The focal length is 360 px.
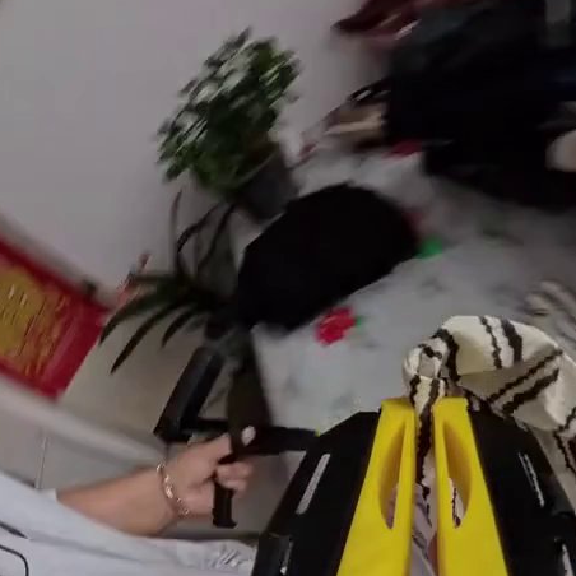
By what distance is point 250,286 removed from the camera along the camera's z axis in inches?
27.24

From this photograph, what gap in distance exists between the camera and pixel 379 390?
1.403 ft

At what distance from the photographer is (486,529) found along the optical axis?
53mm

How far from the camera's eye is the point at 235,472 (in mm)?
384
